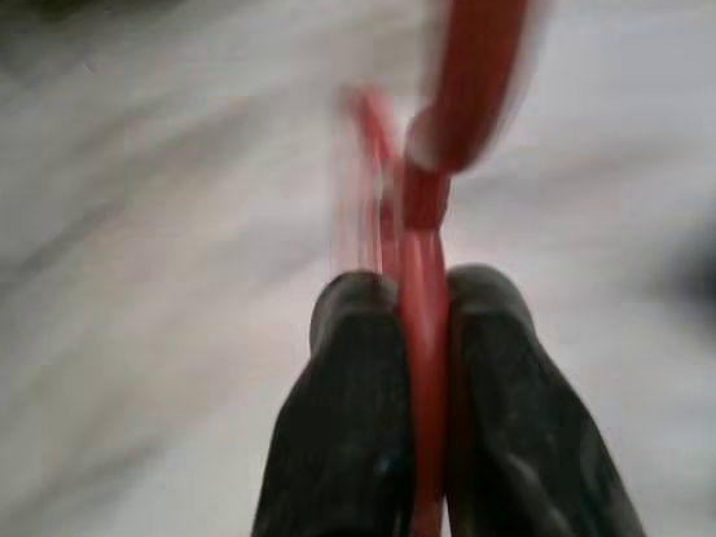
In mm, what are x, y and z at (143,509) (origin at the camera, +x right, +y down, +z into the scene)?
(-335, 376, 836)

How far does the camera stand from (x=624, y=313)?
0.804m

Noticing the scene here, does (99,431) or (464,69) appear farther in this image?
(99,431)

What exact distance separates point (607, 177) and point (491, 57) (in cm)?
89.6

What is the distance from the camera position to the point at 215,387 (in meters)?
0.866

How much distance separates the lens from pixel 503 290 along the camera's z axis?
0.078 metres

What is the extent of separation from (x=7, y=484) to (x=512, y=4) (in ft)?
3.576

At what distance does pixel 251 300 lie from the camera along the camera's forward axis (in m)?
0.901

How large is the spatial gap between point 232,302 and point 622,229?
659mm

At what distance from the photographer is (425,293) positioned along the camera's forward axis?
0.080m

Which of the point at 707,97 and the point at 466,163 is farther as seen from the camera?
the point at 707,97

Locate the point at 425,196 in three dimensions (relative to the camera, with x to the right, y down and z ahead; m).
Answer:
(0.010, -0.011, 0.077)

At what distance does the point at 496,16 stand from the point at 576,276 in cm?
82.4

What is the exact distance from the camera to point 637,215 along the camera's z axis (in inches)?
32.86

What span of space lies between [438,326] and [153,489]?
2.955 ft

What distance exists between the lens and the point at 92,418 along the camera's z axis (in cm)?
89.6

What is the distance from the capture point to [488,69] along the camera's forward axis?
2.84 inches

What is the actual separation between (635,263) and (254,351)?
2.064 feet

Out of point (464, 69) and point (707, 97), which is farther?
point (707, 97)

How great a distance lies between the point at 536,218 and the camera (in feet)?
2.822

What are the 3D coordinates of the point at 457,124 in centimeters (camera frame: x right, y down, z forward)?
(1.4, -2.0, 7.3)
